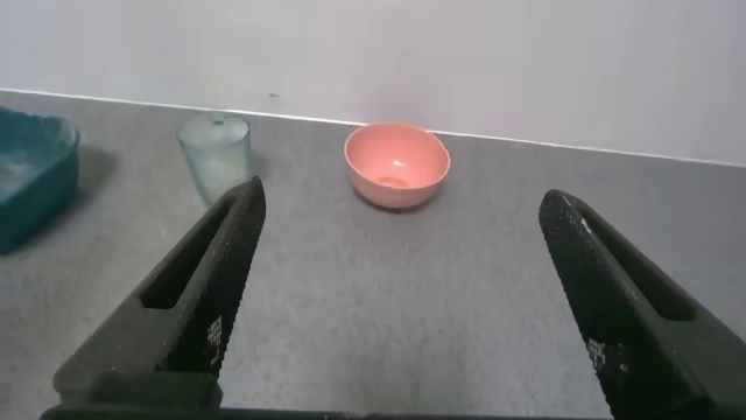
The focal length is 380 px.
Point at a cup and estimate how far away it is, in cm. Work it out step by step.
Position in the image: (215, 158)
Edge pixels: (189, 165), (249, 141)
Span in the image = √((249 − 189)² + (165 − 141)²) = 65 px
True span ≈ 7.8 cm
Depth = focal length × true span / span in the image = 380 × 7.8 / 65 = 45.6 cm
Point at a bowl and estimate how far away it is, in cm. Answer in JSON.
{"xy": [396, 163], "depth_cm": 59.4}
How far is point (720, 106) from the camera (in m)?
0.647
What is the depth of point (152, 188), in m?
0.532
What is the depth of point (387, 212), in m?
0.541
